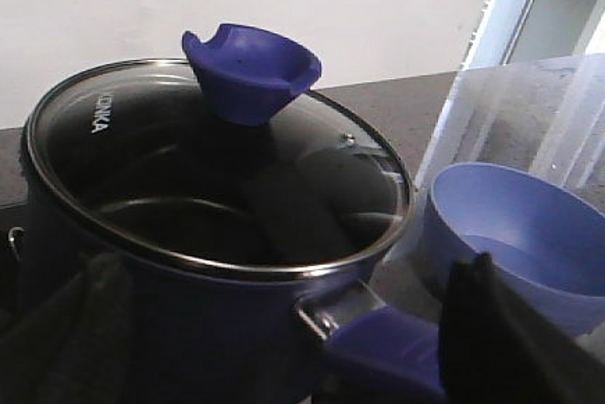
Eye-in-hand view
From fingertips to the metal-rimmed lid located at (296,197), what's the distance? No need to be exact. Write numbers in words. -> Sixteen centimetres.
